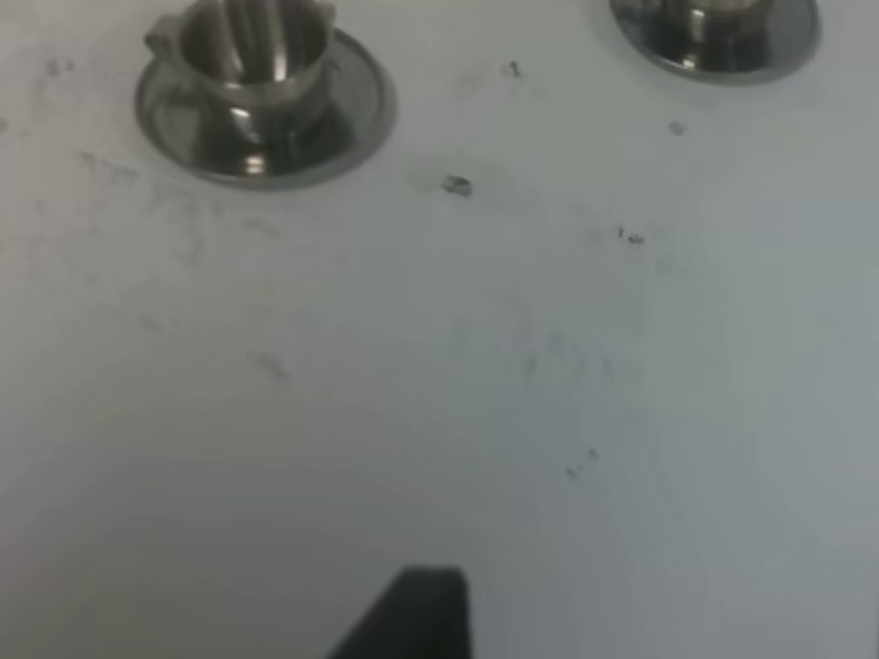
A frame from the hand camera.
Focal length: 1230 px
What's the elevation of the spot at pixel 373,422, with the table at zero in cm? 0.0 cm
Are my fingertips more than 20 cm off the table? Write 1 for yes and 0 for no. 1
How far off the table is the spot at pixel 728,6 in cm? 2.8 cm
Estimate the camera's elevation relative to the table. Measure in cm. 35.1 cm
